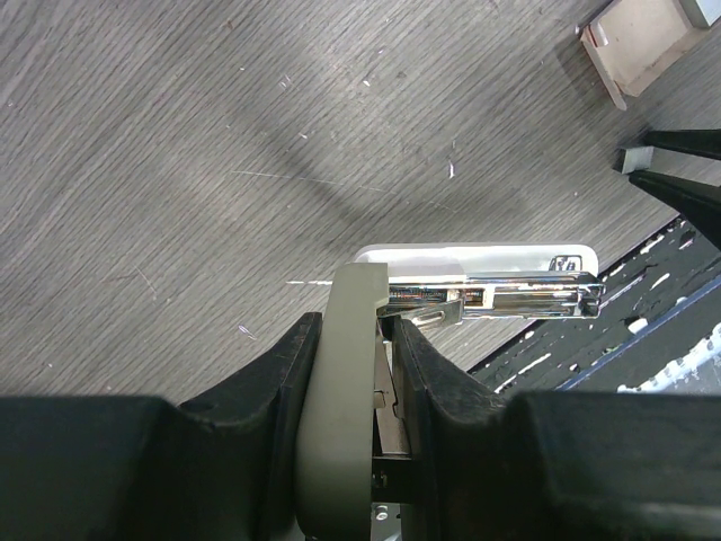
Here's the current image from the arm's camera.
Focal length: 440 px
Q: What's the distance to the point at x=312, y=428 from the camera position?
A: 8.5 cm.
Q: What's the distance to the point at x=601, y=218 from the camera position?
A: 24.1 cm.
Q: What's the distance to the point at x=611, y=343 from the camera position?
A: 28.9 cm.
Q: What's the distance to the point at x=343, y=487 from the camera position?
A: 7.9 cm.
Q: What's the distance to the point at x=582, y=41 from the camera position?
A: 18.6 cm.
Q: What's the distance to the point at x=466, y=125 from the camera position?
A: 20.2 cm.
